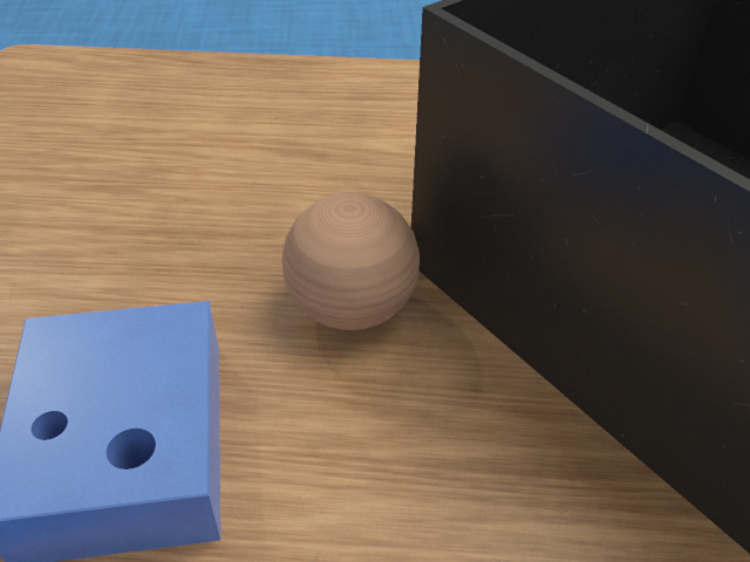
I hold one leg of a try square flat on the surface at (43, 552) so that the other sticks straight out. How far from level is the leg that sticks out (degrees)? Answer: 0
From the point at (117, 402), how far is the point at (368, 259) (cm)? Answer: 9.0
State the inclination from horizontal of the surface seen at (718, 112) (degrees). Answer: 90
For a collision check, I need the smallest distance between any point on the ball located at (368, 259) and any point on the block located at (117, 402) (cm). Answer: 2.8
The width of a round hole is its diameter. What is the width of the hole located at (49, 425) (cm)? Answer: 1.0
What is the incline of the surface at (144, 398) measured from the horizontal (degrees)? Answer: 0
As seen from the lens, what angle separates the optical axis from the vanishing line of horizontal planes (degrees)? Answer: 44
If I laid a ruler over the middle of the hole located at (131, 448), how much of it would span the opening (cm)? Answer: 1.4
